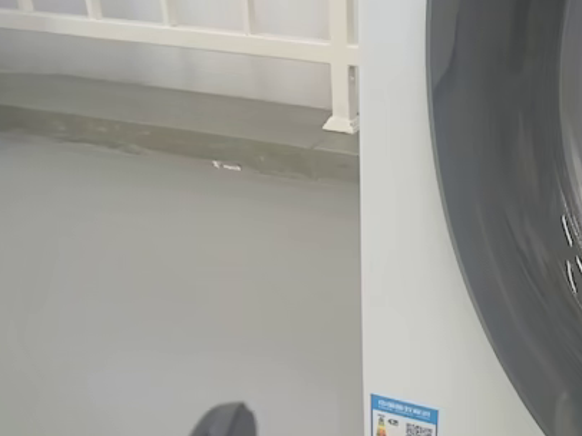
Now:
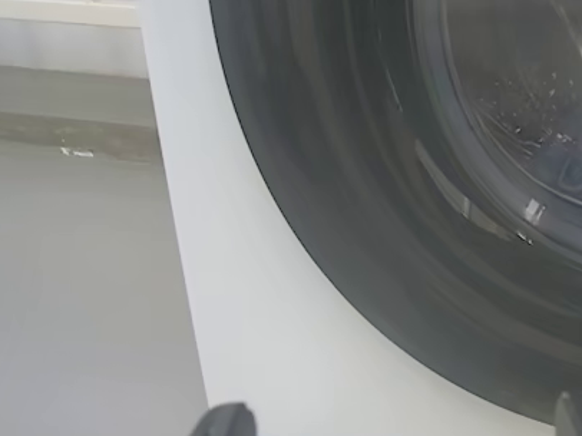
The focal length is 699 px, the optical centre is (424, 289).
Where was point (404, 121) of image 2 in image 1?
[560, 135]
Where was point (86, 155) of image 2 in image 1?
[230, 168]
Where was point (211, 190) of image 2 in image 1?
[393, 185]
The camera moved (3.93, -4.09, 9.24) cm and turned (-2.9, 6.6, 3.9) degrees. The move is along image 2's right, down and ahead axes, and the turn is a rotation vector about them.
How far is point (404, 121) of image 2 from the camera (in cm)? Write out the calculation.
Match in image 1: (560, 135)
Lens distortion: small
Corrected for the turn = (560, 135) rotated by (2.9, -6.6, -3.9) degrees = (467, 94)
Parallax in x = 467 − 404 = 63 px
Pixels from centre = 467 − 424 = 43 px
Depth = (focal length × move right − pixels from centre × move ahead) / parallax = (699 × 3.93 − 43 × 9.24) / 63 = (2747.07 − 397.32) / 63 = 2349.75 / 63 = 37.3 cm
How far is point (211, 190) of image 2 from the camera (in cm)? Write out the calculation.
Match in image 1: (393, 185)
Lens distortion: small
Corrected for the turn = (393, 185) rotated by (2.9, -6.6, -3.9) degrees = (303, 152)
Parallax in x = 303 − 211 = 92 px
Pixels from centre = 303 − 424 = -121 px
Depth = (focal length × move right − pixels from centre × move ahead) / parallax = (699 × 3.93 − (-121) × 9.24) / 92 = (2747.07 − (-1118.04)) / 92 = 3865.11 / 92 = 42.0 cm
